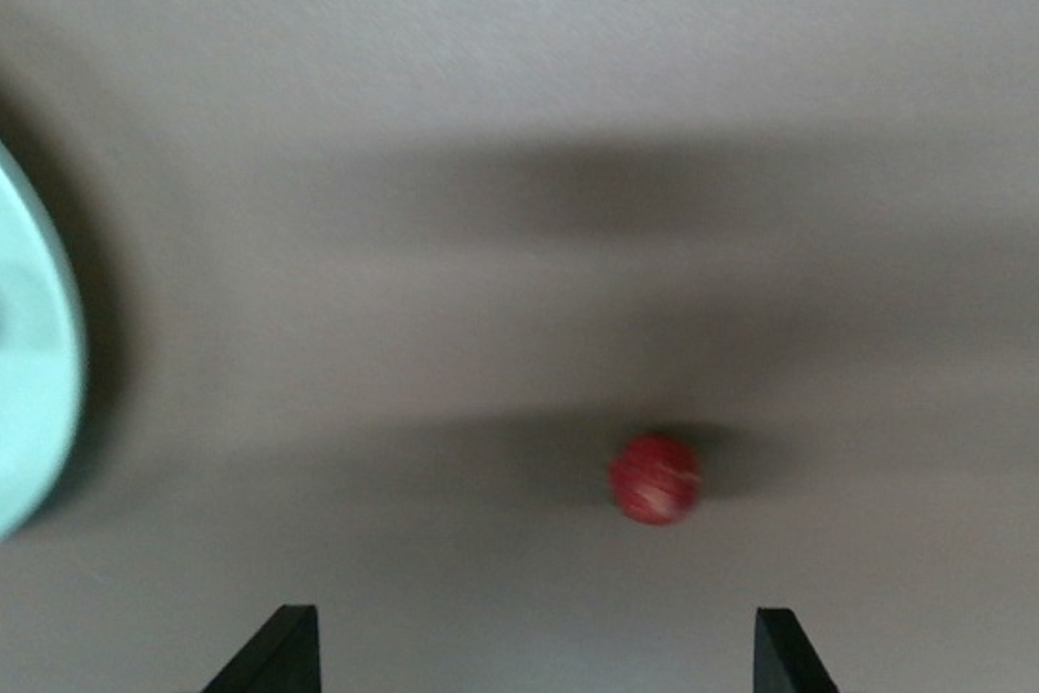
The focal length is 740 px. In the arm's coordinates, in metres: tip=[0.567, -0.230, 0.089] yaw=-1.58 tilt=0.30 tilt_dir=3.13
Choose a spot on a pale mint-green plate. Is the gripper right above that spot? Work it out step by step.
Pale mint-green plate: pixel (29, 340)
Spot straight below the gripper: (554, 420)
Gap right in the image ≈ -0.167 m
Gap up in the image ≈ 0.035 m
Image right, in the arm's axes = (cos(yaw), sin(yaw)) = (cos(-1.58), sin(-1.58)) = (-0.009, -1.000)
Image up, in the arm's axes = (-sin(yaw), cos(yaw)) = (1.000, -0.009)
Move = gap right × image right + gap up × image up = -0.167 × (-0.009, -1.000) + 0.035 × (1.000, -0.009) = (0.037, 0.167) m
Goal = tip + move = (0.567, -0.230) + (0.037, 0.167) = (0.604, -0.063) m
Length of the move = √(0.037² + 0.167²) = 0.171 m
Lined up (within 0.02 m)? 0.171 ≥ 0.02, so no
